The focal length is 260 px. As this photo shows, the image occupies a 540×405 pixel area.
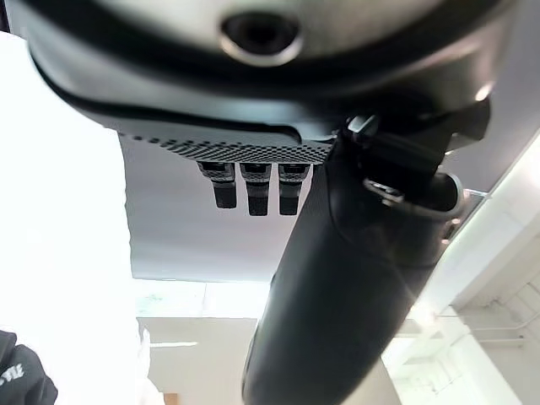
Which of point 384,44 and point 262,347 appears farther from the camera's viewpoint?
point 262,347

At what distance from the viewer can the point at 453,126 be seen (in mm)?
61

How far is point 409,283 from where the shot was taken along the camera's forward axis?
2.57 inches

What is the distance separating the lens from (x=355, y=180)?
0.208ft

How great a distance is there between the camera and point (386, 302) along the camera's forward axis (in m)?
0.068

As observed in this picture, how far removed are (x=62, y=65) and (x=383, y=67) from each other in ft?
0.208

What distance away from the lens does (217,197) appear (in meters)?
0.172

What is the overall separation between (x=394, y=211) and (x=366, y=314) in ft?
0.096

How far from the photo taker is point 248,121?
0.064 meters

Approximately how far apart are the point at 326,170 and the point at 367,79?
22 millimetres

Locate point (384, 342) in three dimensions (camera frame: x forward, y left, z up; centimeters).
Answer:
(7.5, -3.0, -3.8)

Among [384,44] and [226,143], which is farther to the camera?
[226,143]

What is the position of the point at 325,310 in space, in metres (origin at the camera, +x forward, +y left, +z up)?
(0.071, -0.012, -0.027)

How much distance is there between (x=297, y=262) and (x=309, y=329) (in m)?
0.020

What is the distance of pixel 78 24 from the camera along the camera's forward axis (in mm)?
44

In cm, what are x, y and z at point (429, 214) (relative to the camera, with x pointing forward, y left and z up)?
(6.0, -3.4, -0.1)

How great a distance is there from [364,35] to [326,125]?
0.021 m

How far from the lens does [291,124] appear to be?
0.064 m

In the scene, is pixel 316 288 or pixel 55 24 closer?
pixel 55 24

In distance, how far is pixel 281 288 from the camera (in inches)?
3.12

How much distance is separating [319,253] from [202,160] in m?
0.056
